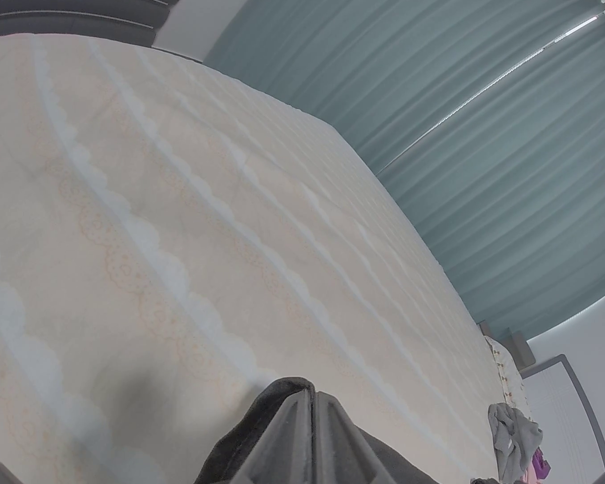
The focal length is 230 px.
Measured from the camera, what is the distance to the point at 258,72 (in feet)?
4.941

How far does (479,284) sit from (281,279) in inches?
67.02

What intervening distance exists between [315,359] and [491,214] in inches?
61.35

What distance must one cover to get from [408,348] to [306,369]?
0.193m

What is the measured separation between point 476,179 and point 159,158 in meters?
1.545

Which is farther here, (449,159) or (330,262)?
(449,159)

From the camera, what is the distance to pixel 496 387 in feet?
2.108

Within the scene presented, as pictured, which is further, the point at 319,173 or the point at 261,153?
the point at 319,173

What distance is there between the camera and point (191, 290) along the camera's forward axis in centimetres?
12.3

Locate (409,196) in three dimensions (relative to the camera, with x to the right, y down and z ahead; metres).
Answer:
(0.659, -0.297, 1.357)

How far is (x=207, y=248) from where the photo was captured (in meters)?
0.150

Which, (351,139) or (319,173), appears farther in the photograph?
(351,139)

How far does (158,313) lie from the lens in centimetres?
10.2

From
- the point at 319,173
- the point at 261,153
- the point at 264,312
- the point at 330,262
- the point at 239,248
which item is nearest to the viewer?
the point at 264,312

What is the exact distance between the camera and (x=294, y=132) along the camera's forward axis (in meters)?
0.505

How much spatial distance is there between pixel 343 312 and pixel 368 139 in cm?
139.9

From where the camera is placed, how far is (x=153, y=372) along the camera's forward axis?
8.4cm

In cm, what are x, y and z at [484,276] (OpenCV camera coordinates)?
(123.4, 19.6, 129.3)

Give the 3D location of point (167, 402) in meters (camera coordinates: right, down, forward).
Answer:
(-0.062, 0.069, 0.079)

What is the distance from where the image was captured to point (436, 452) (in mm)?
175

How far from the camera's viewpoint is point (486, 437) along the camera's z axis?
0.999 ft

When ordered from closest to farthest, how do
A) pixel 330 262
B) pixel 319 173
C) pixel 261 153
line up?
pixel 330 262 < pixel 261 153 < pixel 319 173

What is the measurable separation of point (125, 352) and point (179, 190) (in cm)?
12.1
